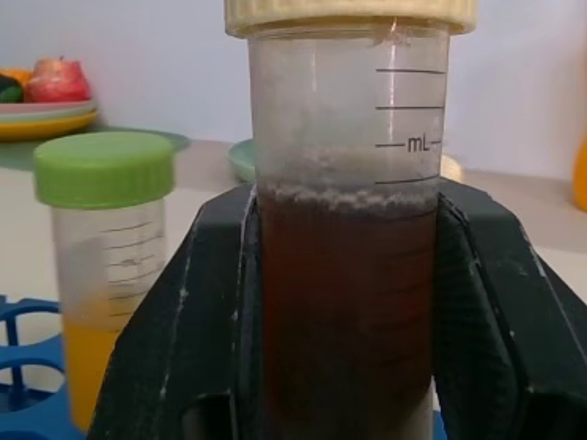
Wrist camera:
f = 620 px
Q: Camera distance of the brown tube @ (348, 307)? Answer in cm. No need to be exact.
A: 8
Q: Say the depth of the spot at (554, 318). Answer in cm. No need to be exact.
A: 6
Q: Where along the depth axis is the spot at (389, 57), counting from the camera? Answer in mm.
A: 73
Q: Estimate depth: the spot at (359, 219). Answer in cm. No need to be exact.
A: 8
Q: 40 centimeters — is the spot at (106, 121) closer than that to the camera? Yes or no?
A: no
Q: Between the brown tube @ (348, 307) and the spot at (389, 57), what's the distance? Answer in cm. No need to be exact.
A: 3
